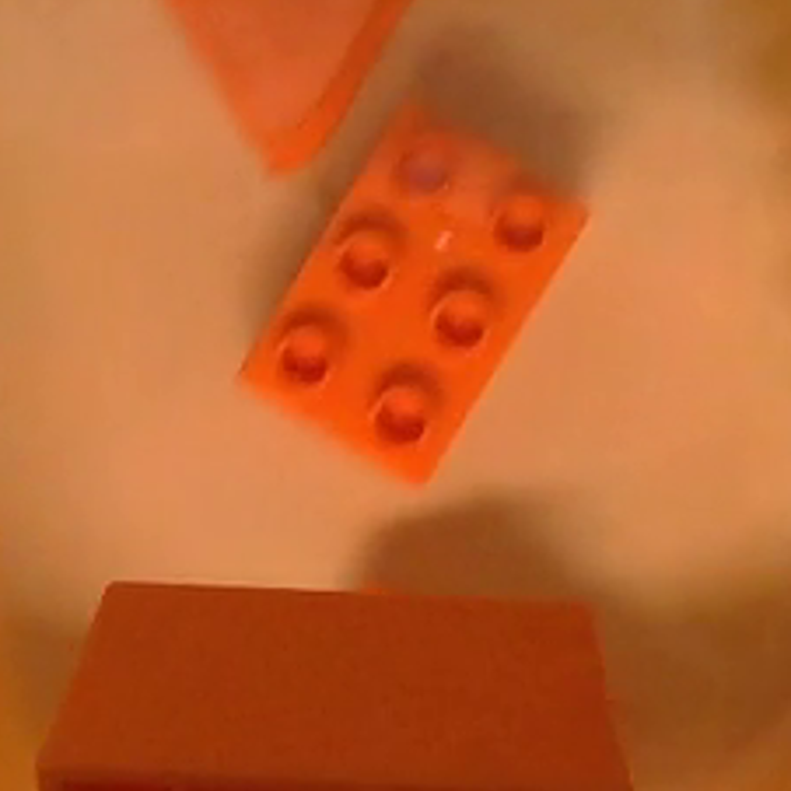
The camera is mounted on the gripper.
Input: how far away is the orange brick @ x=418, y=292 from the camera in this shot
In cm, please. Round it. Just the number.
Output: 20
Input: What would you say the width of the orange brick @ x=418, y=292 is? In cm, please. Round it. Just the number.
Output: 3
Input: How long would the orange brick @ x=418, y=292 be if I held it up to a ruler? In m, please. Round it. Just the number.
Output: 0.05
